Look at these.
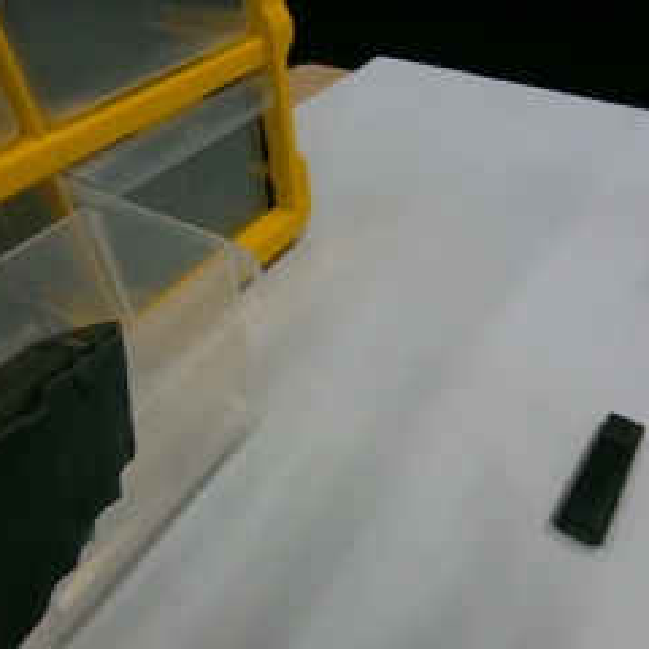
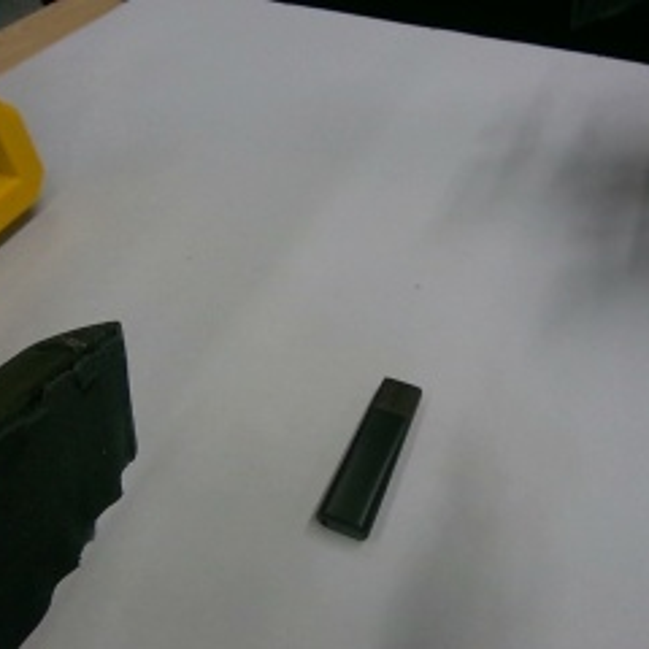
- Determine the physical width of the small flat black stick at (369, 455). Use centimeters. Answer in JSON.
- {"result_cm": 1.7}
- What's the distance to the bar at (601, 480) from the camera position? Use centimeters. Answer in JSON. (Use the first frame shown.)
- {"result_cm": 23.0}
